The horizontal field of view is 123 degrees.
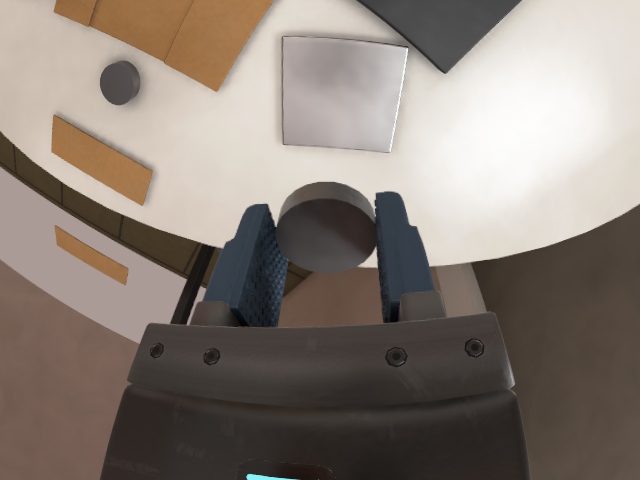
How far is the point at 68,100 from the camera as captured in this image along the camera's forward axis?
22.3 centimetres

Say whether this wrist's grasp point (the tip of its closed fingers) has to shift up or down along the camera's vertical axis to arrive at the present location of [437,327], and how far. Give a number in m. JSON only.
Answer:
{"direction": "down", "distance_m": 0.024}

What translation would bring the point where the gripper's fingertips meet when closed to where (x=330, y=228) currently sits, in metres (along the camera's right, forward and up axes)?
(0.001, -0.009, 0.001)

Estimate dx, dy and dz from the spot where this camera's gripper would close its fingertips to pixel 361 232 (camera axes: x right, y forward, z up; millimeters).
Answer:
(14, -8, -1)

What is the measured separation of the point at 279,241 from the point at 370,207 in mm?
42

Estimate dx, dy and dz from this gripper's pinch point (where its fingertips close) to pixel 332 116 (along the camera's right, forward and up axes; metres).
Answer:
(0.008, 0.107, 0.101)

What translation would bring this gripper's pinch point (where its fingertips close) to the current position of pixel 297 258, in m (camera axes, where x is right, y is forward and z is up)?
(-0.013, 0.005, -0.012)

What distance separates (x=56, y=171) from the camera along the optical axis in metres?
0.29

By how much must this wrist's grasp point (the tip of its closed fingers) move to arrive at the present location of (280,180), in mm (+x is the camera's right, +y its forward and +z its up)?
(-43, 165, 57)

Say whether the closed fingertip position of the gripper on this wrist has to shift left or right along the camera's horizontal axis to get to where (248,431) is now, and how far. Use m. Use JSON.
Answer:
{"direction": "left", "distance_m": 0.017}

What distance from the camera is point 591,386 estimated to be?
588 mm

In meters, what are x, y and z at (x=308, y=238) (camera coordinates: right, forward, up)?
(-0.005, 0.127, 0.001)

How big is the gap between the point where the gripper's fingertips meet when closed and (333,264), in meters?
0.02

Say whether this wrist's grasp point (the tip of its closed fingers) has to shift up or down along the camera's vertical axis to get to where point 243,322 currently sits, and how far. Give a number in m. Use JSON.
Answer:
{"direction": "down", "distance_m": 0.030}

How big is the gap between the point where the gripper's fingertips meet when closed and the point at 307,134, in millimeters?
150

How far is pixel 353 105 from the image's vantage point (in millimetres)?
230

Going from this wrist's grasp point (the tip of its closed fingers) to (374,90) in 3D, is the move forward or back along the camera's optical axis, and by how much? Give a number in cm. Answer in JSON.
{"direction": "forward", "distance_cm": 8.8}

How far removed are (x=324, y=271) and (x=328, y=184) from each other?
4.4 centimetres

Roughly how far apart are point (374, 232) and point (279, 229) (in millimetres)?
40

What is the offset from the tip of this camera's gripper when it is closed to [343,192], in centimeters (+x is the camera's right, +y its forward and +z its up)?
(0.6, -1.5, 1.5)
